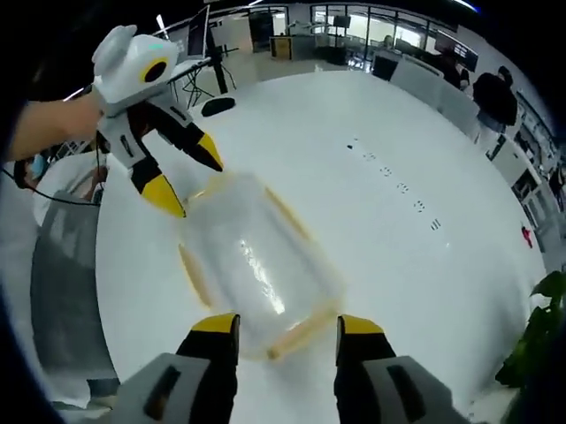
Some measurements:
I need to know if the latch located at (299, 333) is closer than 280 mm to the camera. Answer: Yep
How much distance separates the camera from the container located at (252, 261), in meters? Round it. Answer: 0.23 m
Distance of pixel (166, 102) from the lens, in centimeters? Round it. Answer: 14 cm
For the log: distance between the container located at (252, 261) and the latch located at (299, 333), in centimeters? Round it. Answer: 11 cm
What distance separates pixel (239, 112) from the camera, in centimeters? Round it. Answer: 42 cm
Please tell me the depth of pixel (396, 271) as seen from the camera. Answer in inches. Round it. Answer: 8 in
